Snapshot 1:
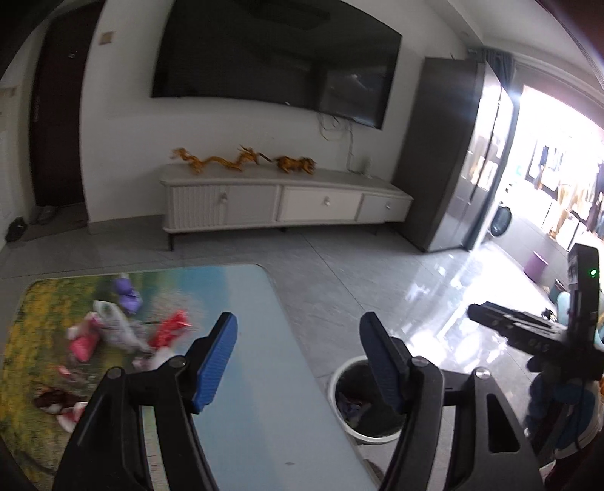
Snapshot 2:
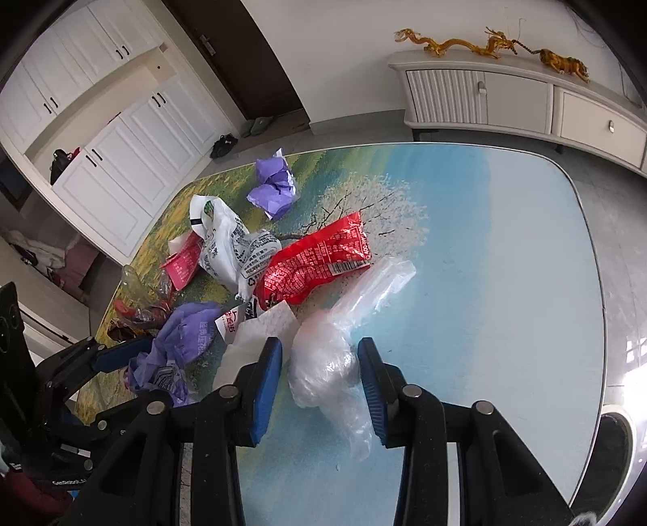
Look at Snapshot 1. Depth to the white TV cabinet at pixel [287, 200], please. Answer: Estimated at 1.30m.
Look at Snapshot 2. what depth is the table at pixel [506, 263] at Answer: Around 0.12m.
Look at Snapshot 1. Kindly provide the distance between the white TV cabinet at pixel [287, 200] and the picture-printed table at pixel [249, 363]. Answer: It's about 1.10m.
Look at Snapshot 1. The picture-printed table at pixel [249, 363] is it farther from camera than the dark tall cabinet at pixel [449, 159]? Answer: no
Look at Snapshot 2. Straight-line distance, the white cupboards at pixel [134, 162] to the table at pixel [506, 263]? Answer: Just about 2.06m.
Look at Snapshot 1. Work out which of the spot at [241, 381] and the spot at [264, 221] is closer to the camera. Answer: I'd say the spot at [241, 381].
